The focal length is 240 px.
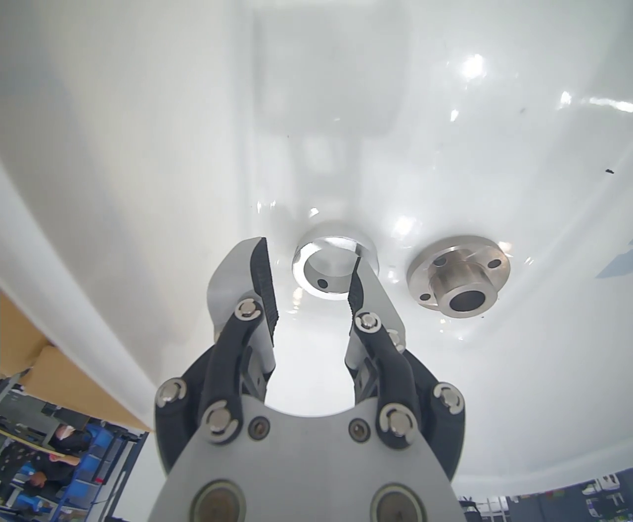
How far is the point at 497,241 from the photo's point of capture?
0.423 ft

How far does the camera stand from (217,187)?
0.420ft

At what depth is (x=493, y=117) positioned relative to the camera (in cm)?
9.2

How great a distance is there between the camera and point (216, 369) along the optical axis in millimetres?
71

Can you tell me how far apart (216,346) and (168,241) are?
0.363 ft

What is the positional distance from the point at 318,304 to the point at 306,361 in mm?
90

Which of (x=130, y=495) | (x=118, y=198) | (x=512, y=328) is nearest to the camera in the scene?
(x=118, y=198)

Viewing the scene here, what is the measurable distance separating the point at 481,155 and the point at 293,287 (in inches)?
5.14

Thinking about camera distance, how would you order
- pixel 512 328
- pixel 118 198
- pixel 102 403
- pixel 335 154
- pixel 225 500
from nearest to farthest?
pixel 225 500
pixel 335 154
pixel 118 198
pixel 512 328
pixel 102 403

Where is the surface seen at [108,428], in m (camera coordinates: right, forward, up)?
(-3.597, 3.928, -2.959)

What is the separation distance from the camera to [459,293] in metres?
0.130

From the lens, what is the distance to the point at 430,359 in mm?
215

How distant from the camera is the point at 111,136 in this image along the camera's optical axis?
11.6cm

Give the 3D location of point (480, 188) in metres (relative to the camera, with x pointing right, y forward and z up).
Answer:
(0.084, 0.112, 0.037)

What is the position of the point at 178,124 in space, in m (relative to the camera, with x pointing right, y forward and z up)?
(-0.062, 0.109, 0.067)

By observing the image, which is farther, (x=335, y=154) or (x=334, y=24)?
(x=335, y=154)

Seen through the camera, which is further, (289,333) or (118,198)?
(289,333)

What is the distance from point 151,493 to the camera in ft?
1.742

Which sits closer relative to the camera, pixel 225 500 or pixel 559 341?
pixel 225 500

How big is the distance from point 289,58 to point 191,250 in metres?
0.124

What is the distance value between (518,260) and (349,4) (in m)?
0.153

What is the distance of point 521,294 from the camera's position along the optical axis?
0.494 feet
